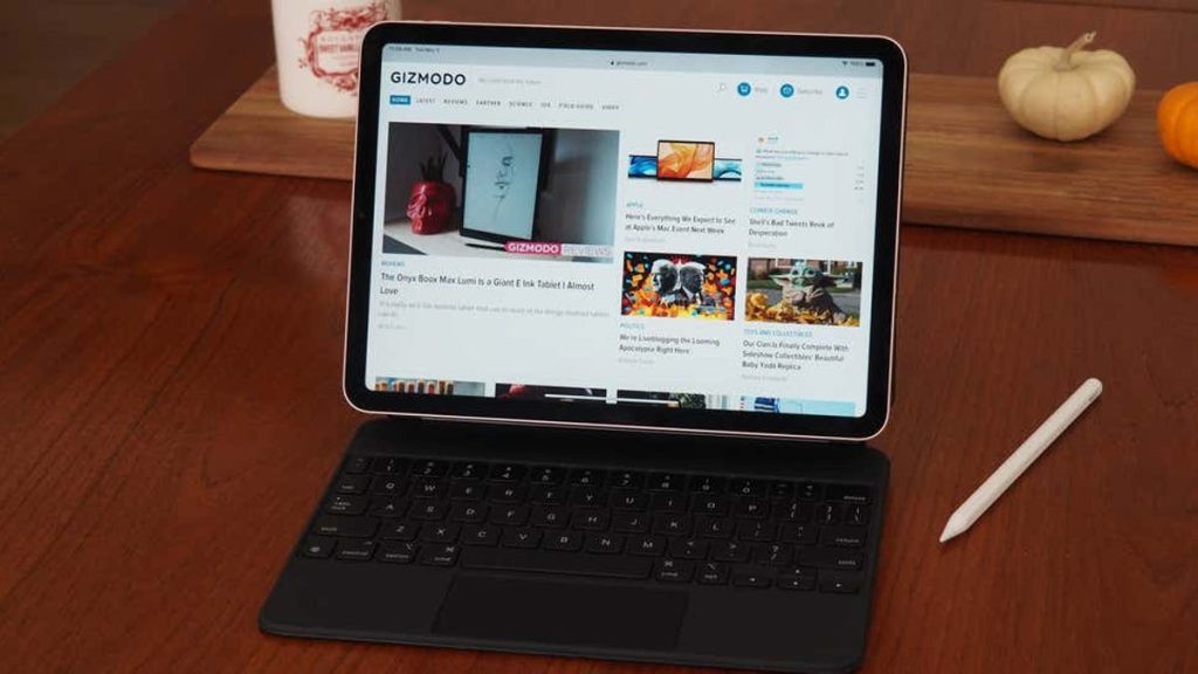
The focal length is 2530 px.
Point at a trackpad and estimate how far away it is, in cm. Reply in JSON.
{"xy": [562, 612], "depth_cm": 105.2}
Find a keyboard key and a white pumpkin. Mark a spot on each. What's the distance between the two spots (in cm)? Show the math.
Keyboard key: pixel (557, 563), depth ~ 107.8 cm
White pumpkin: pixel (1066, 89), depth ~ 139.3 cm
Offset in the image plane ~ 36.0 cm
Depth offset = 139.3 - 107.8 = 31.5 cm
Total distance = sqrt(offset in the image plane**2 + depth offset**2) = sqrt(36.0**2 + 31.5**2) = 47.8 cm
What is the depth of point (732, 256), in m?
1.146
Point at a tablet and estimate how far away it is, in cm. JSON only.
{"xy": [627, 229], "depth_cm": 115.2}
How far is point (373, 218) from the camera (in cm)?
116.2
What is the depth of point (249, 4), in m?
1.689
